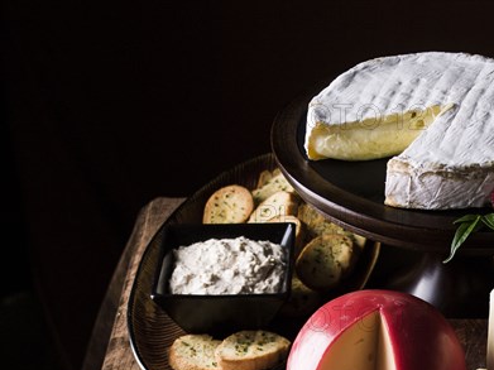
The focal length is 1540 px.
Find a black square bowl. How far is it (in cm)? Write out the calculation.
Pixel: (221, 304)
Opposite edges: (152, 298), (293, 260)
Span in pixels = sqrt((293 - 152)**2 + (298 - 260)**2) = 146 px
True span ~ 10.5 cm
Distance = focal length * true span / span in pixels = 1540 * 10.5 / 146 = 110.8 cm
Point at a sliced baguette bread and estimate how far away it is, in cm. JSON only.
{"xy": [201, 360], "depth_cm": 109.4}
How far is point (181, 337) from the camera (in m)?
1.123
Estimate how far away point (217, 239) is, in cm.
115.3
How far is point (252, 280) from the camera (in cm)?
110.3
